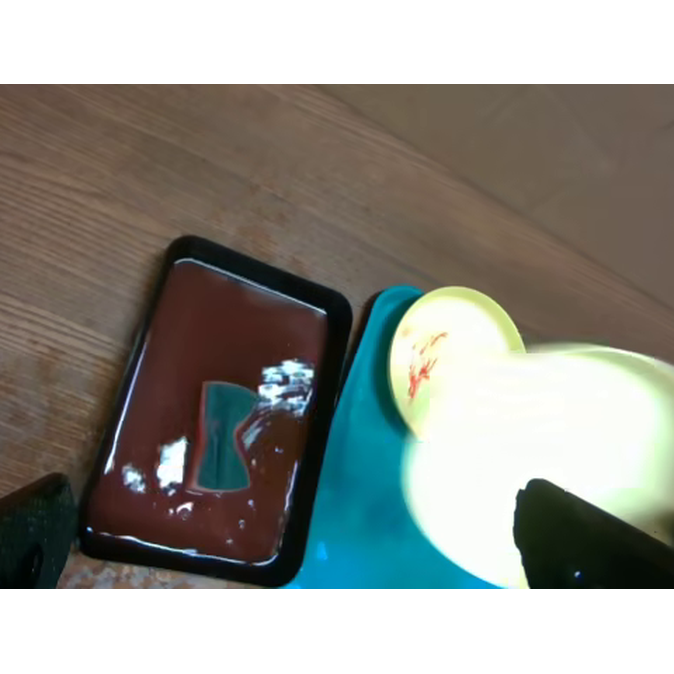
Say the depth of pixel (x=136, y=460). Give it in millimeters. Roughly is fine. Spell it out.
Three hundred seventy millimetres.
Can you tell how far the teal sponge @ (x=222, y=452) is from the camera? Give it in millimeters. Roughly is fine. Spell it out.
Four hundred four millimetres.
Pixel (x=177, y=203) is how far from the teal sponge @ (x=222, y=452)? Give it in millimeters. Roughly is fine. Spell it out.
Two hundred forty-three millimetres.
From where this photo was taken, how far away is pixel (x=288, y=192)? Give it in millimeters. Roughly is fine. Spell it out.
Four hundred ninety-seven millimetres.
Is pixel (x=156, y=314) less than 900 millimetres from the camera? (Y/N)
Y.
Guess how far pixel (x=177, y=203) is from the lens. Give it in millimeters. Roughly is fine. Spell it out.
Four hundred thirty-five millimetres.
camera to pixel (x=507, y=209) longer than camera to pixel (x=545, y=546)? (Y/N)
Y.
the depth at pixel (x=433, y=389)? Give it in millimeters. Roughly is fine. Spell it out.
Five hundred twenty-four millimetres.
